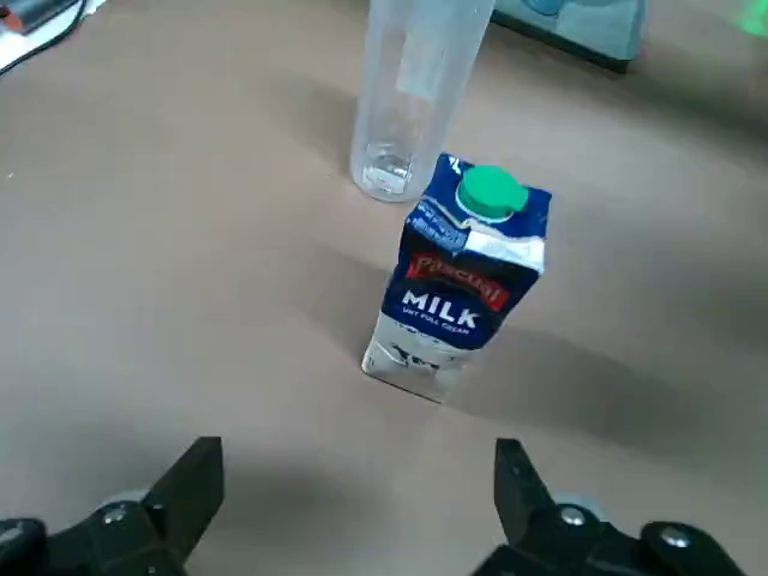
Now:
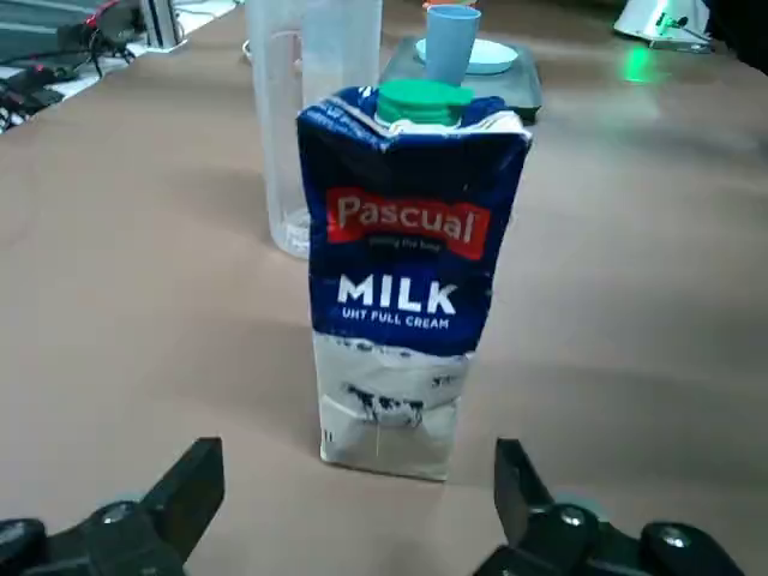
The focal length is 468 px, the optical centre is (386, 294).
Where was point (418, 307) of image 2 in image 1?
[451, 319]
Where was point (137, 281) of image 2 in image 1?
[239, 191]
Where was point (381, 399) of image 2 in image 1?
[413, 357]
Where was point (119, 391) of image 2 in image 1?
[226, 287]
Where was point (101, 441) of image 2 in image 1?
[215, 323]
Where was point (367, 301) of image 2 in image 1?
[420, 307]
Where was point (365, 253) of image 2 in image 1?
[427, 283]
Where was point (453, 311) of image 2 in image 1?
[473, 326]
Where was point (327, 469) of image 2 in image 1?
[364, 376]
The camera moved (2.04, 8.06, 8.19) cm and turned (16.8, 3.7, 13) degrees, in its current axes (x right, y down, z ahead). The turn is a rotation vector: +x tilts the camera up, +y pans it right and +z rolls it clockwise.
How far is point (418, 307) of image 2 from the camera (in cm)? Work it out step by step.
In image 1: (451, 319)
Lens distortion: small
Without the rotation = (451, 319) rotated by (-16.8, -3.7, -13) degrees = (444, 448)
Shift in y = 448 - 307 = 141 px
Pixels from centre = 448 - 294 = 154 px
Depth = (focal length * move down - pixels from centre * move ahead) / shift = (468 * 8.06 - 154 * 8.19) / 141 = (3772.08 - 1261.26) / 141 = 2510.82 / 141 = 17.8 cm
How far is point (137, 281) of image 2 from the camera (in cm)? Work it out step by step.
In image 1: (239, 191)
Lens distortion: small
Without the rotation = (239, 191) rotated by (-16.8, -3.7, -13) degrees = (203, 368)
Shift in y = 368 - 281 = 87 px
Pixels from centre = 368 - 294 = 74 px
Depth = (focal length * move down - pixels from centre * move ahead) / shift = (468 * 8.06 - 74 * 8.19) / 87 = (3772.08 - 606.06) / 87 = 3166.02 / 87 = 36.4 cm
